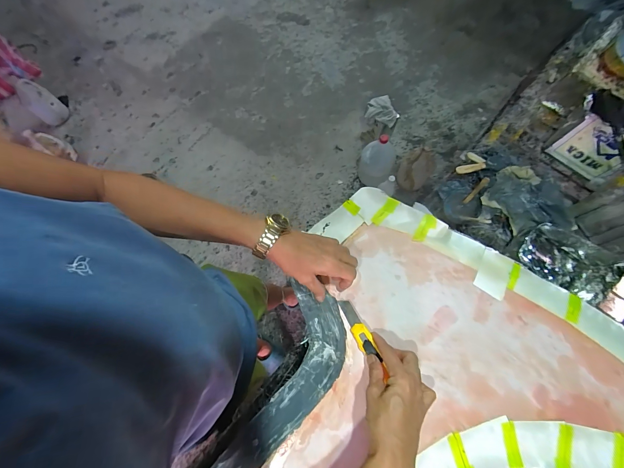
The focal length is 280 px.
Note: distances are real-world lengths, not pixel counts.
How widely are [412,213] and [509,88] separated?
1.818 metres

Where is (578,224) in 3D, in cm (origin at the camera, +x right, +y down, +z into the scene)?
(61.9, -2.3, 64.4)

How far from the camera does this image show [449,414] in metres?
0.389

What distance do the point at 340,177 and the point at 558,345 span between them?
1.230 m

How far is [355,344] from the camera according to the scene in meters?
0.420

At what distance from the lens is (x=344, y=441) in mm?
384

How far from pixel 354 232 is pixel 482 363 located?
27.4 cm

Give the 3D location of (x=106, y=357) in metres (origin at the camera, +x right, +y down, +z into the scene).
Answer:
(-0.160, 0.097, 0.216)

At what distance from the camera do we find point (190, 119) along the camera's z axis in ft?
5.418

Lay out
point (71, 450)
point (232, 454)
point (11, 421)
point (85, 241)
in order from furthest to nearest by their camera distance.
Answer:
point (232, 454) → point (85, 241) → point (71, 450) → point (11, 421)

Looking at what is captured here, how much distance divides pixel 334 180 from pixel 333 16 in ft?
4.422

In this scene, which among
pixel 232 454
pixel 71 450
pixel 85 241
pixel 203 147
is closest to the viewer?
pixel 71 450

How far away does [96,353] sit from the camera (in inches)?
8.25

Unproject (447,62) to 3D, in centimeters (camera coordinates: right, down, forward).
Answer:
(88.9, -112.8, 182.4)

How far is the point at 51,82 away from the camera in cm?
159.7

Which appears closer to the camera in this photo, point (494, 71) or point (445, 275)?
point (445, 275)

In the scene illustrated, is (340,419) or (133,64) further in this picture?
(133,64)

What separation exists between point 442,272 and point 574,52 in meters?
0.915

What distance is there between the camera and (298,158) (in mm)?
1589

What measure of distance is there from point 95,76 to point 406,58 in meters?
1.957

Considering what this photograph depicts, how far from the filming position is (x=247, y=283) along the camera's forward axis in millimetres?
745

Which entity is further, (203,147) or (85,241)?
(203,147)

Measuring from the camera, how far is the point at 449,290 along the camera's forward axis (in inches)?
17.53
